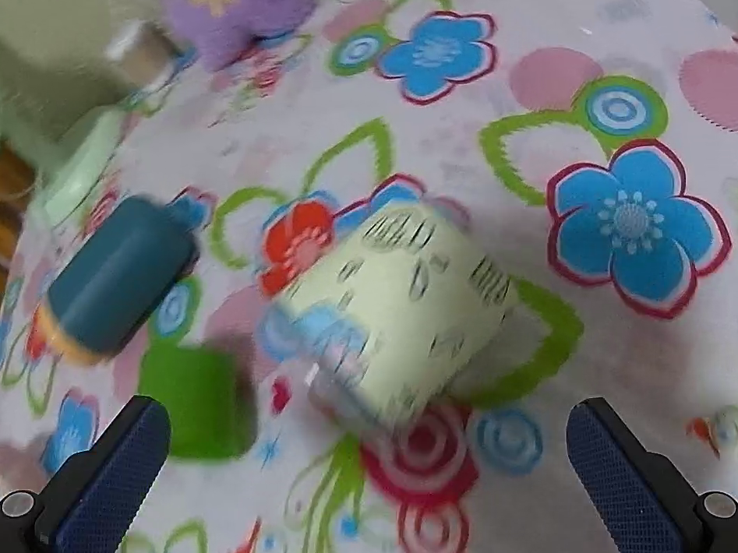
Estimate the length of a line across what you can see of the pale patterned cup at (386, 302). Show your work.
Physical size ≈ 6.1 cm
Edges: (334, 243), (454, 380)
Size in pixels = sqrt((454 - 334)^2 + (380 - 243)^2) = 182 px
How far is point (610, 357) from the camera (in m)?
0.162
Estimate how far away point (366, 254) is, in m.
0.154
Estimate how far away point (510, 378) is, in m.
0.177
